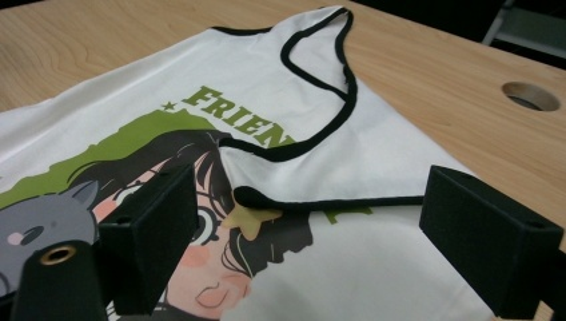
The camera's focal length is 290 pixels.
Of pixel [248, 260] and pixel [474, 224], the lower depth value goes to pixel [474, 224].
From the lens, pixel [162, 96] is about 253 millimeters away.
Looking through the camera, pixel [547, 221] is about 65 millimeters away.
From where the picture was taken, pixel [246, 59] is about 299 millimeters away.
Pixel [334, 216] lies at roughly 177 millimeters from the camera.
